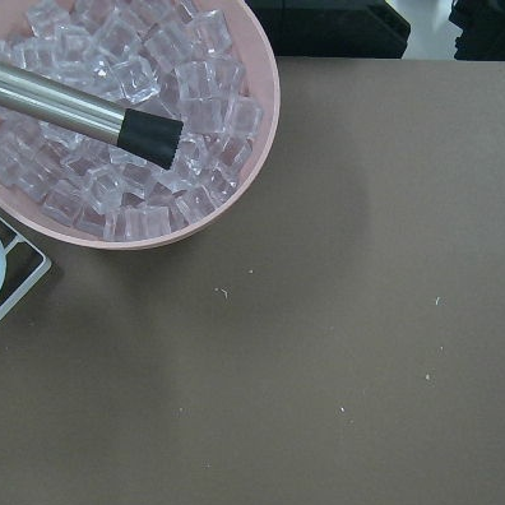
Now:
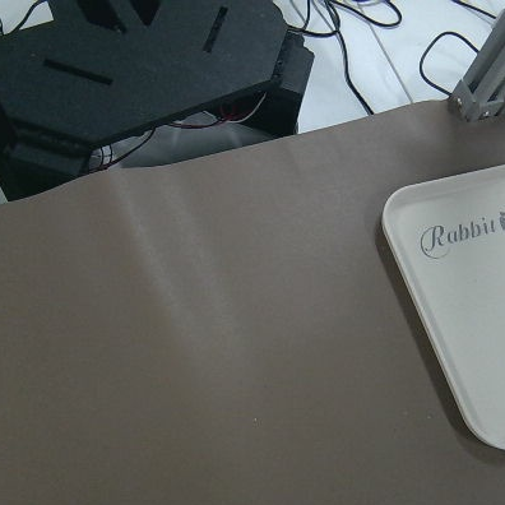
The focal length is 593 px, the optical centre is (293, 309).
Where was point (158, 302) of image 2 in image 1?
out of view
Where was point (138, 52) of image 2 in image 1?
out of view
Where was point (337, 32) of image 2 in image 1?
out of view
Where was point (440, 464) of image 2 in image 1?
out of view
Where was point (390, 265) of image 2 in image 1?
out of view
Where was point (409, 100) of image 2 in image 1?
out of view
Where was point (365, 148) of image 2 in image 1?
out of view
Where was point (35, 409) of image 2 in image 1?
[502, 241]
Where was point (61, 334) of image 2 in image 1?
out of view
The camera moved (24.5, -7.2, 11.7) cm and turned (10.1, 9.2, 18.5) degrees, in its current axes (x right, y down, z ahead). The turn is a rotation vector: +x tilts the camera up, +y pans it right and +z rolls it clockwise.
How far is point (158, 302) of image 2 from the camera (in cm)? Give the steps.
Same point in image 1: out of view, so can't triangulate
Estimated depth ≈ 42.2 cm
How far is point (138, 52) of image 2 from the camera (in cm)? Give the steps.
Same point in image 1: out of view, so can't triangulate
Estimated depth ≈ 47.0 cm
